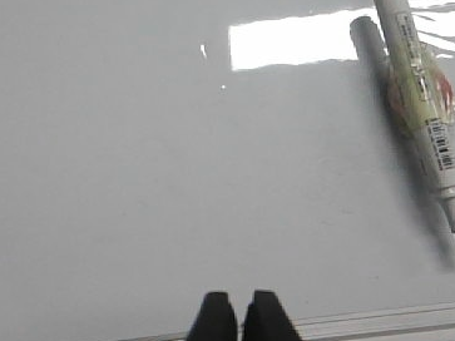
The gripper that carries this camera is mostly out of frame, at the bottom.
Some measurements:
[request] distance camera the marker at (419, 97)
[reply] 28.5 cm.
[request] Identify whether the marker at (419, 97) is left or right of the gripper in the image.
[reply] Right.
